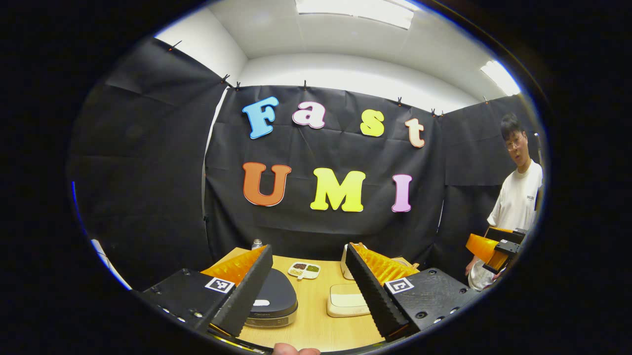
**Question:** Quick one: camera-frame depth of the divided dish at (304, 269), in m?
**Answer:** Its depth is about 0.686 meters.

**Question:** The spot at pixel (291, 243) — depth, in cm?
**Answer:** I'd estimate 91.0 centimeters.

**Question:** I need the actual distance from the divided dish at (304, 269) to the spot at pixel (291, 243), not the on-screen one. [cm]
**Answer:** The distance is about 25.4 centimeters.

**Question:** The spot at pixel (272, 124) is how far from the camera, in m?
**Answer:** It's about 0.955 meters away.

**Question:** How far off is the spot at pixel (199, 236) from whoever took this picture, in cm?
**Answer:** 78.2 centimeters.

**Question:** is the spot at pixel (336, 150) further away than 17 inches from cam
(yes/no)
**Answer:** yes

